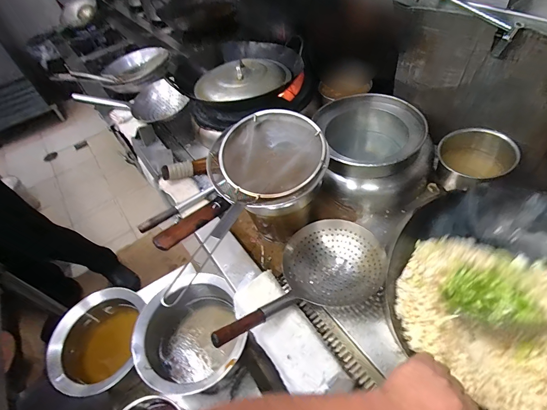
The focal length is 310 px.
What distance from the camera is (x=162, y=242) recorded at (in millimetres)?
559

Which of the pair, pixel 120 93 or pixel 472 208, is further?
pixel 120 93

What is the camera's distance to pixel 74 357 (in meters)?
0.795

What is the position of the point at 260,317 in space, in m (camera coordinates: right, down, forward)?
(-0.025, 0.220, 0.606)

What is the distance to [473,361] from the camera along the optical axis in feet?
1.677

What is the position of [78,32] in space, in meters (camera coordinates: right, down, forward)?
(-1.388, -1.230, 2.210)

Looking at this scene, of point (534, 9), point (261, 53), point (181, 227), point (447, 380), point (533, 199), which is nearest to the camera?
point (447, 380)

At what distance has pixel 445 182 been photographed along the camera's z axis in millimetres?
843

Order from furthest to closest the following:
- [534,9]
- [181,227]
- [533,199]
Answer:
[534,9] → [533,199] → [181,227]

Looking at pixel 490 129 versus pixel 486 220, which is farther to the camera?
pixel 490 129

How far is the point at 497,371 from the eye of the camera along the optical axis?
1.629 feet

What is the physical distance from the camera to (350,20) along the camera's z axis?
1.069m

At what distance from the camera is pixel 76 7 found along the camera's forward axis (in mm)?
2202

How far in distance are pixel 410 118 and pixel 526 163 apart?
0.303 meters

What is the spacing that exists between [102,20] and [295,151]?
2.289 meters

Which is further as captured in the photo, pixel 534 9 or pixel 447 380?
pixel 534 9

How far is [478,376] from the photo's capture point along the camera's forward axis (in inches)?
19.29

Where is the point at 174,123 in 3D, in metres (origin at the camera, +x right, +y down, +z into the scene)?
(-0.387, -0.320, 1.220)

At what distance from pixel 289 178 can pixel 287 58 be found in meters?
0.641

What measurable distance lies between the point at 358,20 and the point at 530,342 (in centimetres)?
103.2

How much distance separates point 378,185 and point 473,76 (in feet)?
1.150

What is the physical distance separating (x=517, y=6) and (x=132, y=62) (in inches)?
56.64

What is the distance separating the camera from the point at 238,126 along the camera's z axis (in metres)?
0.772
